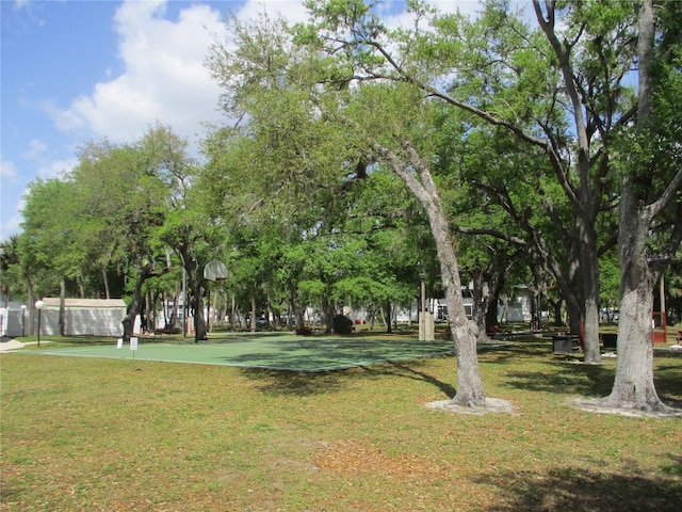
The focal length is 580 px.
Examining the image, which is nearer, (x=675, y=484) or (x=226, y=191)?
(x=675, y=484)

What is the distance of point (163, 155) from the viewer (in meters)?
27.3

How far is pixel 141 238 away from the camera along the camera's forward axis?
27.8 m

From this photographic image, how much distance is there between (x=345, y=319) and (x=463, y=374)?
3384cm

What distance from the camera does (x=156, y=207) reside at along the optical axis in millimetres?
26609

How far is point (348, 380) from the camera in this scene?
13.6 m

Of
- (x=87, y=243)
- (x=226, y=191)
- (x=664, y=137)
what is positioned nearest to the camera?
(x=664, y=137)

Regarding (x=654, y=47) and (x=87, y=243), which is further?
(x=87, y=243)

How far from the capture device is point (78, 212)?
27.1m

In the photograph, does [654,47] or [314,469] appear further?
[654,47]

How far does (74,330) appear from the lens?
3994cm

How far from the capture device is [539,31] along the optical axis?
17.5m

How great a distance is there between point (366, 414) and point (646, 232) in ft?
17.8

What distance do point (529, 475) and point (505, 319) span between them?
73121 mm

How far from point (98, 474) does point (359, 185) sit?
8640mm

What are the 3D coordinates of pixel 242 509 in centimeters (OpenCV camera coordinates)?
(-85, 217, 496)

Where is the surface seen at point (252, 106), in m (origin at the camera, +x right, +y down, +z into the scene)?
(-1.69, -2.85, 10.99)

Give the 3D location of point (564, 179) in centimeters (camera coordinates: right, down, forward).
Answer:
(612, -209, 1584)

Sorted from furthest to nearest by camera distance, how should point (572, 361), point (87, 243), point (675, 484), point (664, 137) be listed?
point (87, 243)
point (572, 361)
point (664, 137)
point (675, 484)

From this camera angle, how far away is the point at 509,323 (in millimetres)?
78250

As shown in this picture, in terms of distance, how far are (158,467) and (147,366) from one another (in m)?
11.4

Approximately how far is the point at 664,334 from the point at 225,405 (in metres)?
24.3

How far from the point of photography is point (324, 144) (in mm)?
10984
